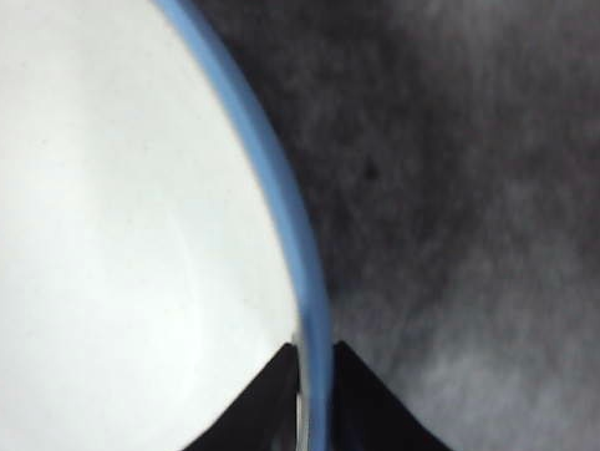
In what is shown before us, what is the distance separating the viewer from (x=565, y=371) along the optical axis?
0.120 metres

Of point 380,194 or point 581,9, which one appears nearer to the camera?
point 581,9

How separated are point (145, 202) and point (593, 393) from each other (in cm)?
11.5

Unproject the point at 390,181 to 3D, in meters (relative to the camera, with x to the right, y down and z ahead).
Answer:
(0.020, -0.010, 0.125)

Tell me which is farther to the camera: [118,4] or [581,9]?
[118,4]

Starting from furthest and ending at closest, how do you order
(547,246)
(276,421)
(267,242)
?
(267,242) → (547,246) → (276,421)

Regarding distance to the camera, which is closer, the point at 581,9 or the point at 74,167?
the point at 581,9

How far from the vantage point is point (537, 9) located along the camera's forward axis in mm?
102

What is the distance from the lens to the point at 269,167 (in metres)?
0.118

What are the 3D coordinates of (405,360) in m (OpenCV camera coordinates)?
(0.026, 0.033, 0.137)

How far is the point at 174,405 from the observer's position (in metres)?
0.164

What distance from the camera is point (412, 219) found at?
12.5cm

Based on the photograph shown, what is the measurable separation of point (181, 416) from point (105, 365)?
29mm

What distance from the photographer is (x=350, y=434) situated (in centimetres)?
9.4

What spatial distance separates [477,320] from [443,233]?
21mm

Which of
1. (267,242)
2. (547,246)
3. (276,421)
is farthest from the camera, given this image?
(267,242)

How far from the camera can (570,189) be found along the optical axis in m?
0.109

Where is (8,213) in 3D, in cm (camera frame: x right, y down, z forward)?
(-8.6, -0.3, 16.9)

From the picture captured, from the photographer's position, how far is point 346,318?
140mm

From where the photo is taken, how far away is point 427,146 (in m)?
0.119

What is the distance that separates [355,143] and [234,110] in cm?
2.8

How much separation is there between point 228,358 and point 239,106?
69mm
